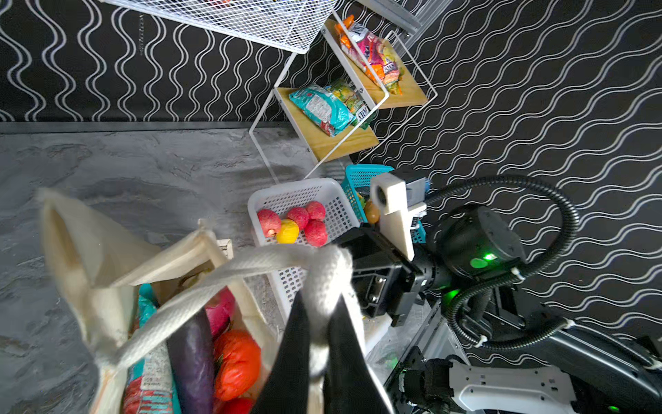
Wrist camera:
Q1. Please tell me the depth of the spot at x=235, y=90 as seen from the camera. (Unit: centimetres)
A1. 57.5

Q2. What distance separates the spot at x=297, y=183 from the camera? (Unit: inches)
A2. 21.0

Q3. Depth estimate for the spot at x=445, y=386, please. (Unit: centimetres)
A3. 45.0

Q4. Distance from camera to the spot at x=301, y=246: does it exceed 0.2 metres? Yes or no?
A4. no

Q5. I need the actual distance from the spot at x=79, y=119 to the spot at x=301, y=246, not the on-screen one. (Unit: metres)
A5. 0.577

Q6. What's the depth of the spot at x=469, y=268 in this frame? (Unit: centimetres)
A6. 25.7

